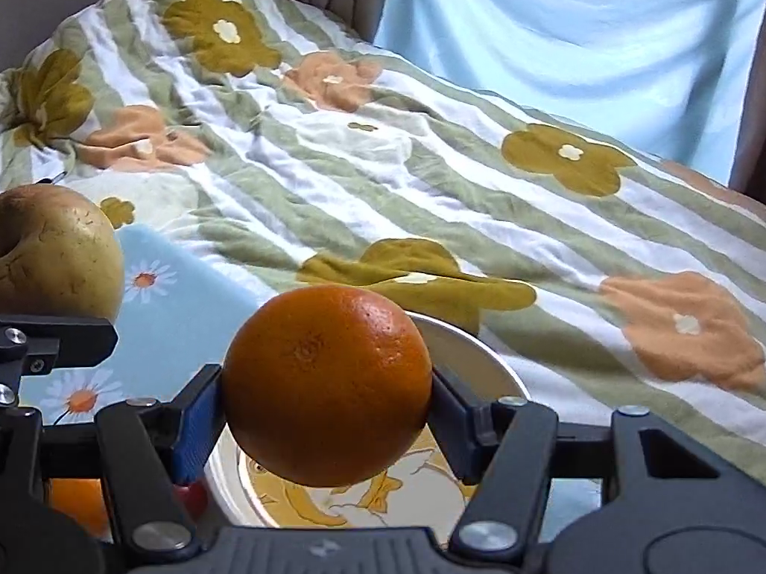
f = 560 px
Test: the orange width greater than 90 millimeters?
=> no
If you measured from the camera, would the bowl or the orange be closer?
=> the orange
